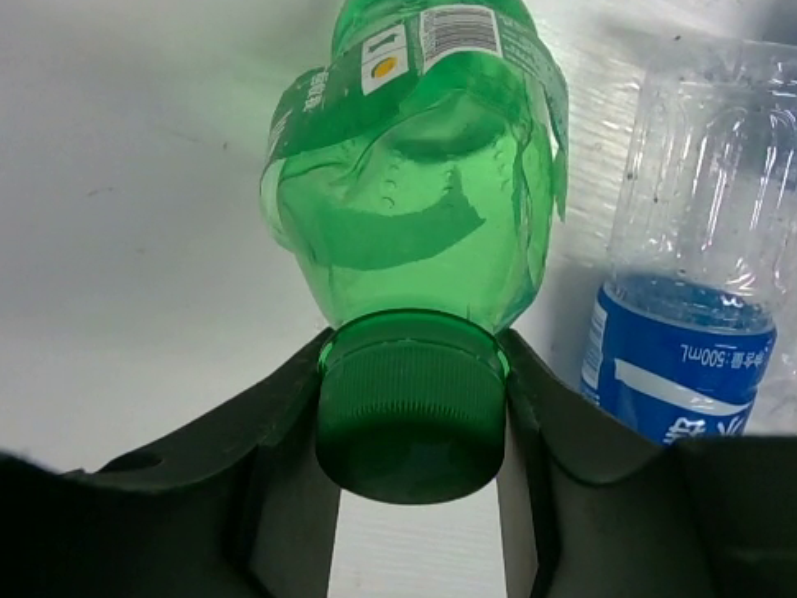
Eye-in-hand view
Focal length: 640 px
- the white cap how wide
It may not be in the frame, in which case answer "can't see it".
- can't see it
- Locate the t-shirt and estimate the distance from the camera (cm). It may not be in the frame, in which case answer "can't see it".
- can't see it
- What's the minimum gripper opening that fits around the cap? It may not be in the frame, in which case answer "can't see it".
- 2.8 centimeters
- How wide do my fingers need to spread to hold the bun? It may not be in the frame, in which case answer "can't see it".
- can't see it
